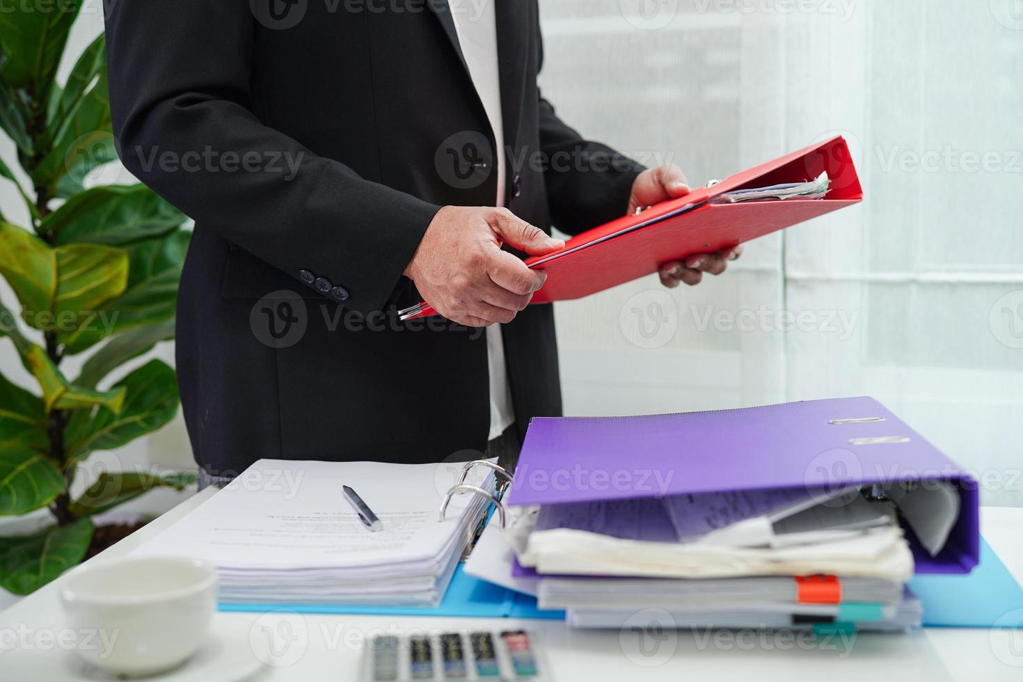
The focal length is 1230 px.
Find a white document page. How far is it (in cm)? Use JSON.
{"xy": [320, 518], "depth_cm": 83.7}
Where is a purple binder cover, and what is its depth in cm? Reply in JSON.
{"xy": [739, 458], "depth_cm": 75.7}
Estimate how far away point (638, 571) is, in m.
0.706
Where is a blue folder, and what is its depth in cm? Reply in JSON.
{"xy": [450, 607], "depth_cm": 76.1}
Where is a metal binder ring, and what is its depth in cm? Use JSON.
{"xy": [479, 493], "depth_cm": 84.8}
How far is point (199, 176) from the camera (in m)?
0.946
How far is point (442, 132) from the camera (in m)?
1.059
